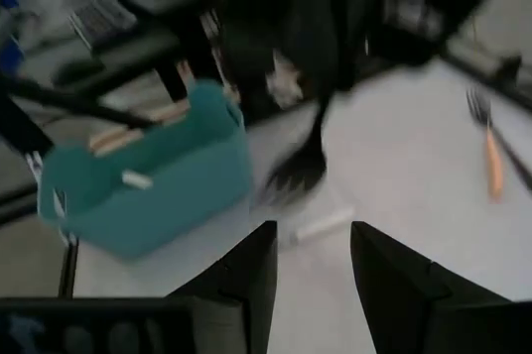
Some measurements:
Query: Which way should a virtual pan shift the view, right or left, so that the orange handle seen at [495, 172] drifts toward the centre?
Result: right
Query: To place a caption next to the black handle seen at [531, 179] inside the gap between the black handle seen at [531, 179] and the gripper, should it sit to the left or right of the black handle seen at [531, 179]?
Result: left
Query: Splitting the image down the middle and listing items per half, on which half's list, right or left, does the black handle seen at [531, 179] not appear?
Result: left
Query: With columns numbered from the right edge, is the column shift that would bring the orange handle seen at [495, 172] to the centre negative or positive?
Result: positive
